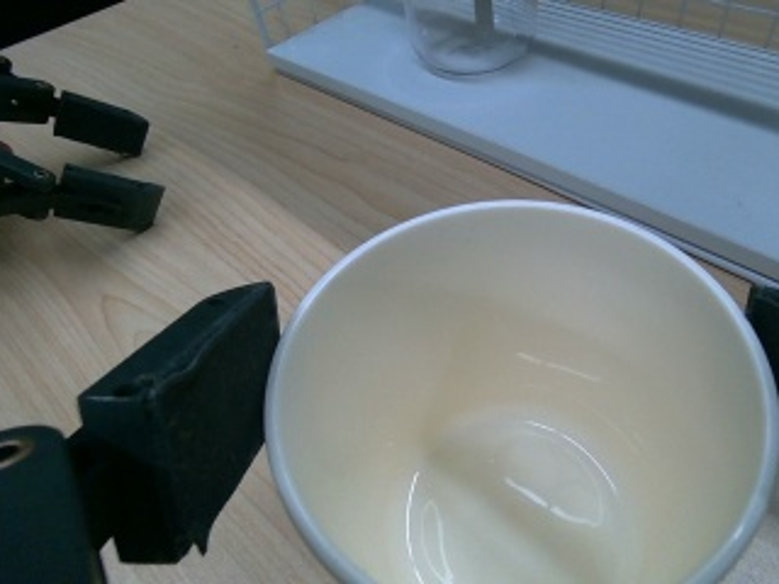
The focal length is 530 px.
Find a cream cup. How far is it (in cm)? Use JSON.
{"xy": [522, 402], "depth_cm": 12.6}
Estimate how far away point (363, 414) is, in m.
0.10
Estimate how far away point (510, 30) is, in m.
0.27
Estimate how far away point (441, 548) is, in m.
0.11
